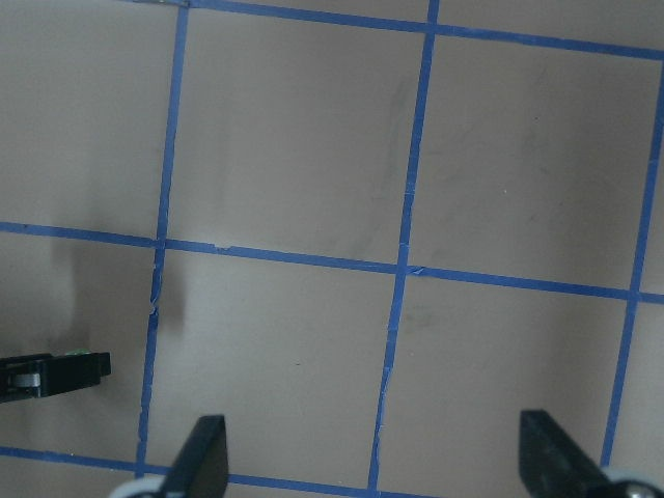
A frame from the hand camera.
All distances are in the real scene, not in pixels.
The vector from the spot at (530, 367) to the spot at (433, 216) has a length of 18.5 centimetres.
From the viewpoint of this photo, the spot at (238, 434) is 49.9 centimetres away.
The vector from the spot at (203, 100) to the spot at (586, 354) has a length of 46.1 centimetres.
